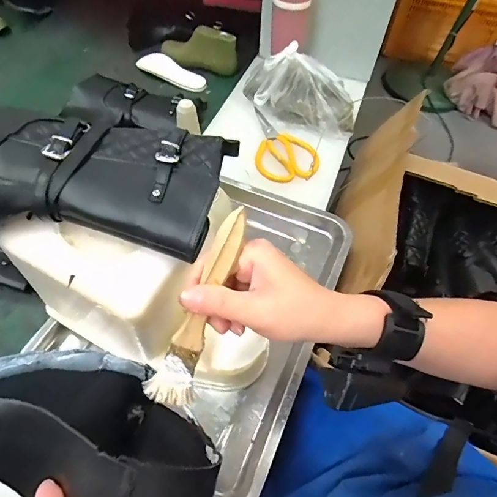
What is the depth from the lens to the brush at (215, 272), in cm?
25.0
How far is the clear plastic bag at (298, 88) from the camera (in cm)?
64.0
